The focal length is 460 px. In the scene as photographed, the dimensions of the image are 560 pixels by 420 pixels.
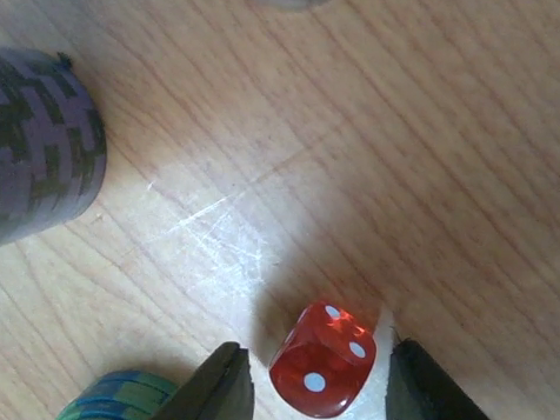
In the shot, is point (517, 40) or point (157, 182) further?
point (157, 182)

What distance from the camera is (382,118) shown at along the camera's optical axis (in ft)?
0.273

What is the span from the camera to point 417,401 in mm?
70

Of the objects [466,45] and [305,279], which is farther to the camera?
[305,279]

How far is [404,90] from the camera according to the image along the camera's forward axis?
81 mm

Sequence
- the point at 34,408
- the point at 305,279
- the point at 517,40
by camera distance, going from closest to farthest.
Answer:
the point at 517,40, the point at 305,279, the point at 34,408

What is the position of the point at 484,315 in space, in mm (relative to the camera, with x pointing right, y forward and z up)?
(40, 88, -21)

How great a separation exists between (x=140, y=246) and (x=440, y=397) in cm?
7.0

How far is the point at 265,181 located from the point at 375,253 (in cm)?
2.6

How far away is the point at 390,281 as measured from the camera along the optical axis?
91 millimetres

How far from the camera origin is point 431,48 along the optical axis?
0.078 meters

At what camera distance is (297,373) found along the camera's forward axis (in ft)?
0.277

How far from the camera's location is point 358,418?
10.2 centimetres

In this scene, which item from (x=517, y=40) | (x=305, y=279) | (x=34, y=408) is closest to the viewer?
(x=517, y=40)

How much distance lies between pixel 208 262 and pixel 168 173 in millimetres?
21

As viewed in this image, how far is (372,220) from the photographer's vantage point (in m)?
0.089

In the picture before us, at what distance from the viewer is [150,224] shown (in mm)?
103

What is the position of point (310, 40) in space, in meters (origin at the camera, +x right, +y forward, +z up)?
(0.006, 0.083, 0.031)

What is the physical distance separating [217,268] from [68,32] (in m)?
0.058

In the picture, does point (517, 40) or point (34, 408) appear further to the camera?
point (34, 408)

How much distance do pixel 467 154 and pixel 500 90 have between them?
12mm

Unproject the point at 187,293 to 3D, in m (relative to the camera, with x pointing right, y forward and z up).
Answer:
(-0.020, 0.105, -0.019)

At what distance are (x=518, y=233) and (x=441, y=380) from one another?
3.1cm
